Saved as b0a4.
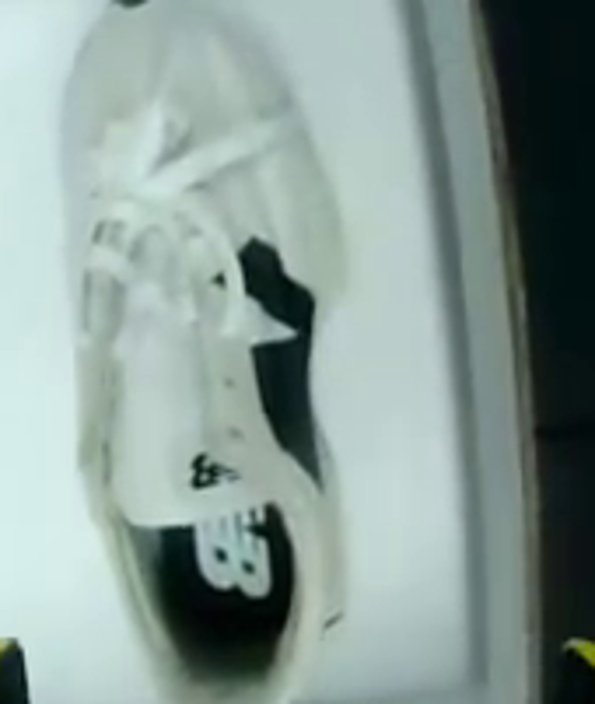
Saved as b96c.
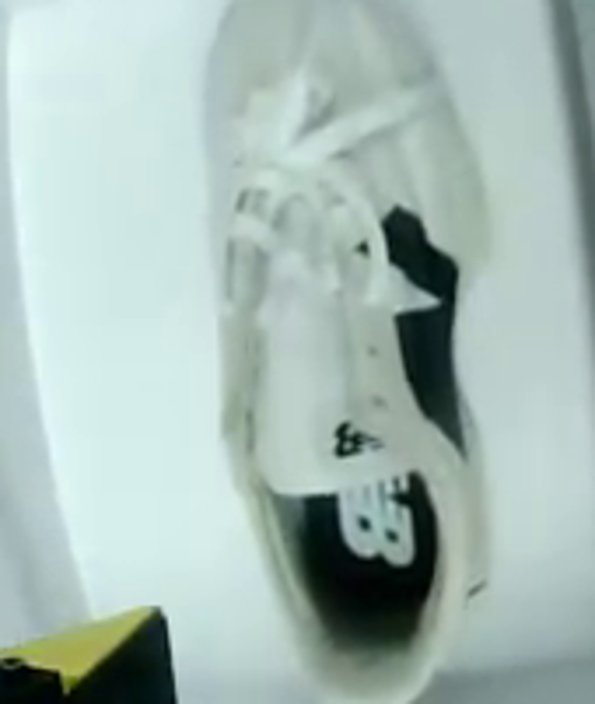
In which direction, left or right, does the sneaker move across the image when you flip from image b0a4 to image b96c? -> Right.
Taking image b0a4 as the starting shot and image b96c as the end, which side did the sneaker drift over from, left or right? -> Left.
